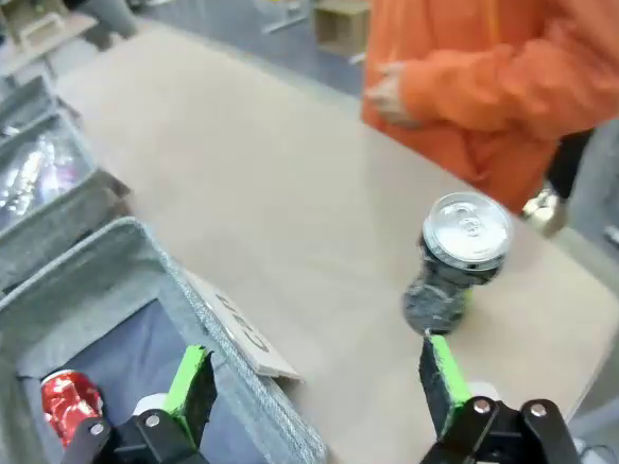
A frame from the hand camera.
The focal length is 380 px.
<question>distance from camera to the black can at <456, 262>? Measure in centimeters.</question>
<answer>It's roughly 22.4 centimeters from the lens.</answer>
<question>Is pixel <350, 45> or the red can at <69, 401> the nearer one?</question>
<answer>That would be the red can at <69, 401>.</answer>
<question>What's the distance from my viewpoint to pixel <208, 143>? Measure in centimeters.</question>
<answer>Roughly 52.8 centimeters.</answer>
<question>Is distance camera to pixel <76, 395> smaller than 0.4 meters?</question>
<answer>yes</answer>
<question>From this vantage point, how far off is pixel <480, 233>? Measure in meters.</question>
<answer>0.231 meters from the camera.</answer>
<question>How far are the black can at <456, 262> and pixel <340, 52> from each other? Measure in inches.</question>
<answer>Roughly 108.1 inches in a straight line.</answer>
